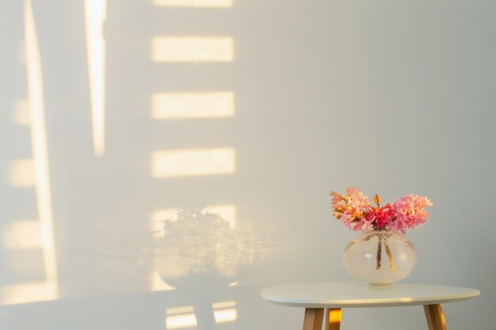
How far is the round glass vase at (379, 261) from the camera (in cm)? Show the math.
Edges: (342, 257), (417, 257)
Physical span ≈ 26.5 cm
Span in the image = 417 − 342 = 75 px
Focal length ≈ 690 px
Depth = focal length × physical span / span in the image = 690 × 26.5 / 75 = 243.8 cm
